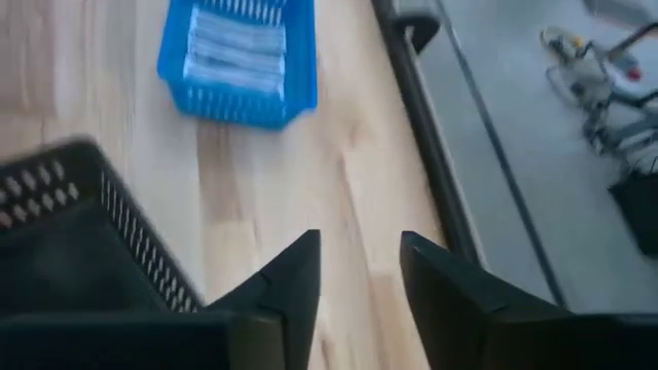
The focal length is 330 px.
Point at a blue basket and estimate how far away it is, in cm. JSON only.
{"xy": [213, 101], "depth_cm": 25.3}
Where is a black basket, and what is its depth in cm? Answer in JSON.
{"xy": [87, 262], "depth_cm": 20.9}
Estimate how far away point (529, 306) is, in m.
0.060
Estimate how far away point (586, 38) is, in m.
2.833
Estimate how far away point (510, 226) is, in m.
1.622
